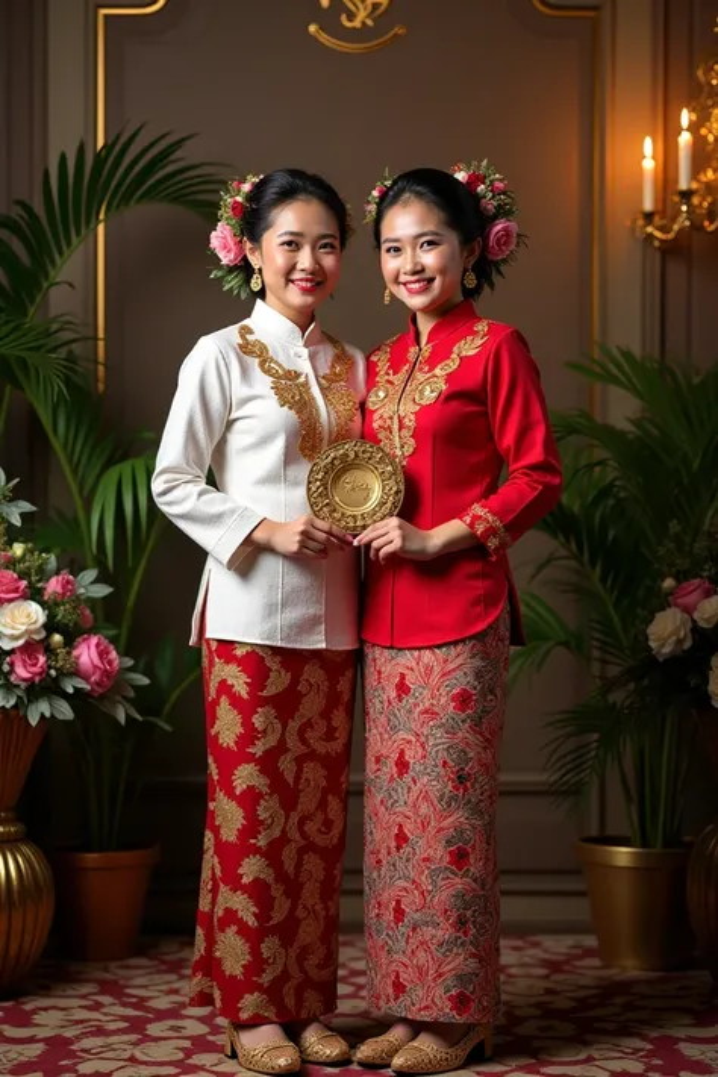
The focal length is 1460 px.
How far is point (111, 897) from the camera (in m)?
3.795
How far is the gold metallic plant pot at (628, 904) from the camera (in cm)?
373.2
